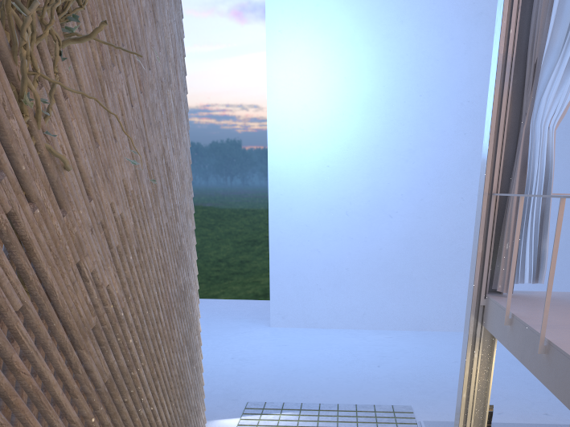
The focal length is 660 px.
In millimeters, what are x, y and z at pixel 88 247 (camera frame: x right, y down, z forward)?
(-586, 106, 2138)

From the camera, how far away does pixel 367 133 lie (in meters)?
9.77

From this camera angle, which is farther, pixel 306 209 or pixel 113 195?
pixel 306 209

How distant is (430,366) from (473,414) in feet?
13.7

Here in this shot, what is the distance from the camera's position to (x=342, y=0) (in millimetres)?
9756

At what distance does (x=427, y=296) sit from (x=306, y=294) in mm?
1742

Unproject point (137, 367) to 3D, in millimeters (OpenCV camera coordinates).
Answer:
(-619, 604, 2764)

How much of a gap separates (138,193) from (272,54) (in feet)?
22.9

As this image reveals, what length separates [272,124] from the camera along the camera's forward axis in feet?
32.4

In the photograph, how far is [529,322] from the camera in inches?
108

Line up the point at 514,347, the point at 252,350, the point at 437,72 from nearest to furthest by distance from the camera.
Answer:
the point at 514,347
the point at 252,350
the point at 437,72

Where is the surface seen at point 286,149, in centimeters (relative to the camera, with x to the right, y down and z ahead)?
(3, -77, 986)

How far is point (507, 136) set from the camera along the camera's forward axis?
3.60 m

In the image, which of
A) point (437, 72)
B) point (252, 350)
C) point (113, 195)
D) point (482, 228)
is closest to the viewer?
point (113, 195)

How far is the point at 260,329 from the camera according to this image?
980cm

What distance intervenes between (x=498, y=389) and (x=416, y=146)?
3.99m

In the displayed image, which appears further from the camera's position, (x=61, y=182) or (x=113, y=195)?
(x=113, y=195)

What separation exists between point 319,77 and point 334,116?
0.49 metres

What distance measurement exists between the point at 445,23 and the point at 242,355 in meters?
4.84

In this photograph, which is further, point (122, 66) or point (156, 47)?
point (156, 47)

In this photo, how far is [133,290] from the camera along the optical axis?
2.80 m

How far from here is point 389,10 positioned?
9709mm

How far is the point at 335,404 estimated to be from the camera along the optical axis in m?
6.12
